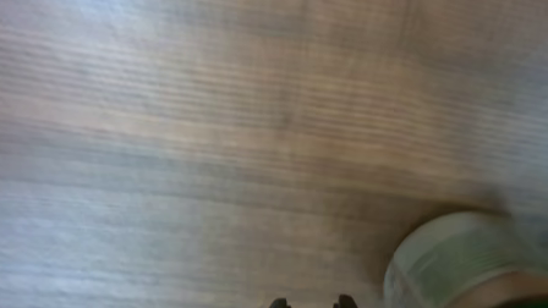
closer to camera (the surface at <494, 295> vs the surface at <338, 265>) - the surface at <494, 295>
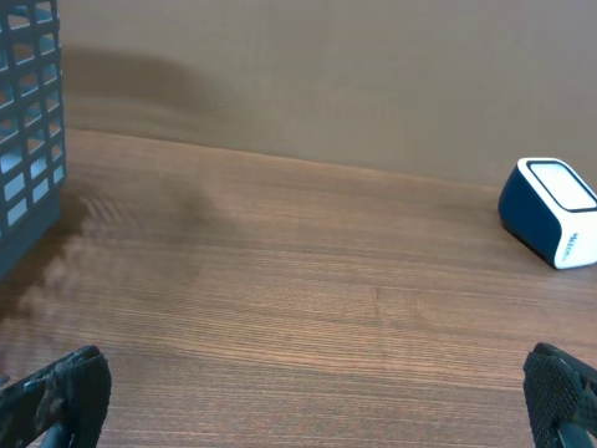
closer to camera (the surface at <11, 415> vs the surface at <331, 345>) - the surface at <11, 415>
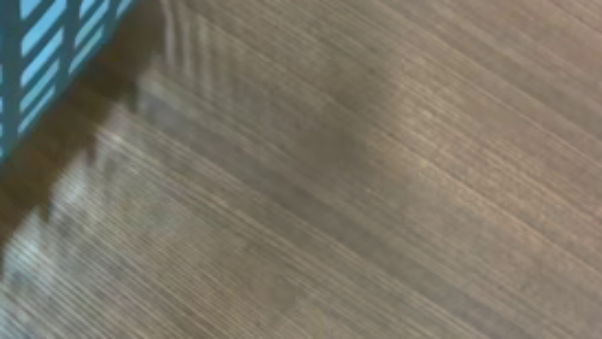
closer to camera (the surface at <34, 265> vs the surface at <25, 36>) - the surface at <25, 36>
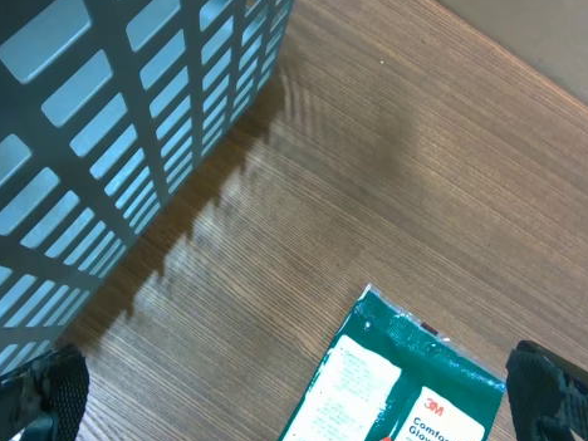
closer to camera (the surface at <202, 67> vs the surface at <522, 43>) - the surface at <202, 67>
